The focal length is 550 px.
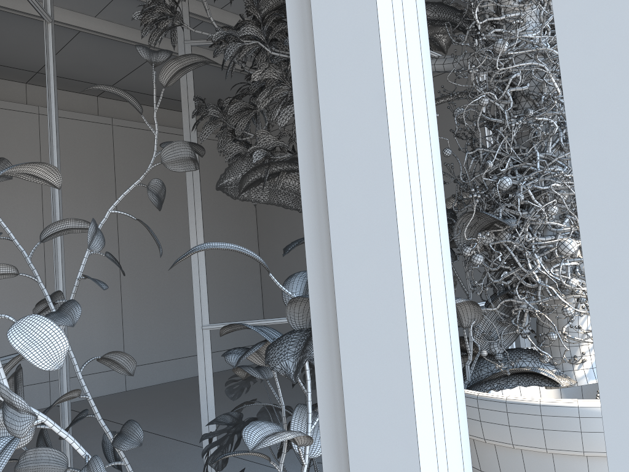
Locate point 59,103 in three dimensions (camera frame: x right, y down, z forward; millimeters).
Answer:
(-3649, -1894, 7812)

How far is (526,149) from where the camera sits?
1.03 metres

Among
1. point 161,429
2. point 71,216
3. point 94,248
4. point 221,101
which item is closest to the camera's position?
point 94,248

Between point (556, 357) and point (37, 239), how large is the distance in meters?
7.16

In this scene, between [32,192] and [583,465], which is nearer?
[583,465]

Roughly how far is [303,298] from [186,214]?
7962 millimetres

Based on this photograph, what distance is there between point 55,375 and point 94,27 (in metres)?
4.26

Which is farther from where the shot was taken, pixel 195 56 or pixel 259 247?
pixel 259 247

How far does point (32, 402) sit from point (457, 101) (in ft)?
21.0

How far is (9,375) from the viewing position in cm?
656

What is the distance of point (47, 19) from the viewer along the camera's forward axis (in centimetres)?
184

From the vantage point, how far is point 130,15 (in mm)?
5927

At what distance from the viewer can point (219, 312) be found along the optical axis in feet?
28.7

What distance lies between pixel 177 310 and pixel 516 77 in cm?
771

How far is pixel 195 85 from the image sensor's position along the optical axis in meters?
8.08

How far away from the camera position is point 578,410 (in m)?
0.78

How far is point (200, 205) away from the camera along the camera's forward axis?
207 centimetres

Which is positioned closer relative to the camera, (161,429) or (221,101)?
(221,101)

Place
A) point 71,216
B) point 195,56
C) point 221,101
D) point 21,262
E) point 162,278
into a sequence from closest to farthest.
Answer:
point 195,56
point 221,101
point 21,262
point 71,216
point 162,278

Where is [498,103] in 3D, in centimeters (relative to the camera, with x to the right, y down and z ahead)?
(36, -26, 106)

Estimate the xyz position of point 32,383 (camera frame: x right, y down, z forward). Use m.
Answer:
(-3.48, 1.81, 6.73)

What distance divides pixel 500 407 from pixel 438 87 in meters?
6.56

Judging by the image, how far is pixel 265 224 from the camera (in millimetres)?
9336
